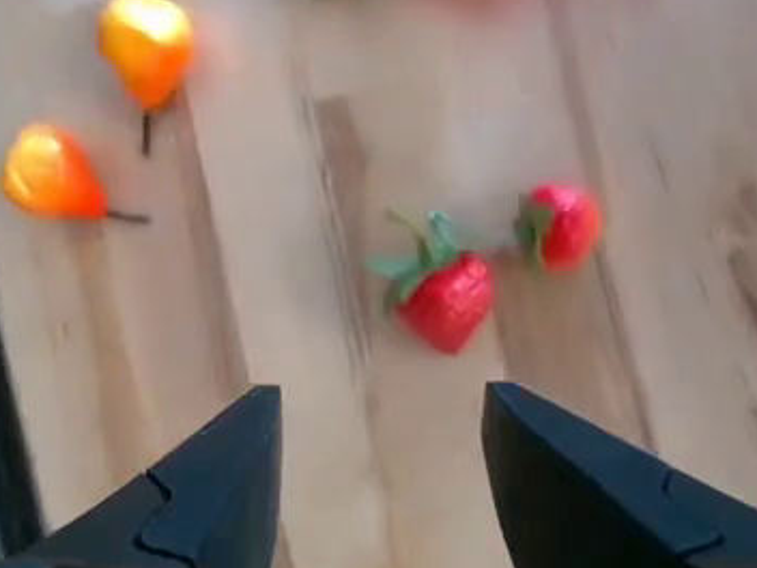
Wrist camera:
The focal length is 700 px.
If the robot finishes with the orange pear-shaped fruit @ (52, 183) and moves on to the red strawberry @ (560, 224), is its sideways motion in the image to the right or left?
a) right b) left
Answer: a) right
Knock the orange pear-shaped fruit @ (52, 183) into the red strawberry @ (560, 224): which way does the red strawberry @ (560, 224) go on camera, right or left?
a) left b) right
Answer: b) right
